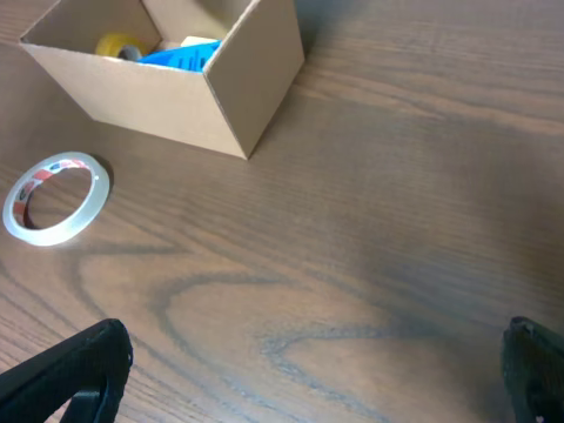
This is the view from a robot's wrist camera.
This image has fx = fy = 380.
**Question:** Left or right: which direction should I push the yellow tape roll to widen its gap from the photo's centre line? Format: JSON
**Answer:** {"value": "left"}

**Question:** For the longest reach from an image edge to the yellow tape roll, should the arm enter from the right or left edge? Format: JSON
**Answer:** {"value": "right"}

